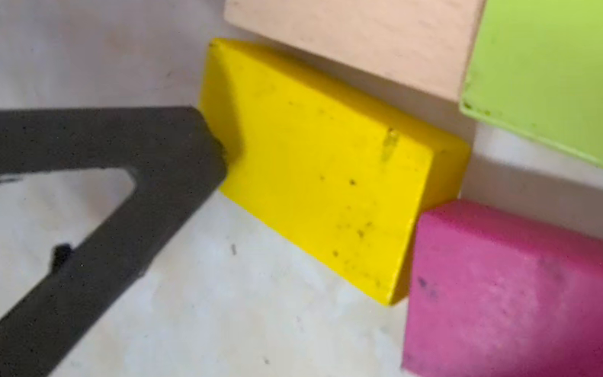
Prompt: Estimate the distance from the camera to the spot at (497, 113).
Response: 7.4 centimetres

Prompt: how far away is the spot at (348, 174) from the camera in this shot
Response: 9.7 centimetres

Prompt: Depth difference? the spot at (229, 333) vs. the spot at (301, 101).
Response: 5.1 centimetres

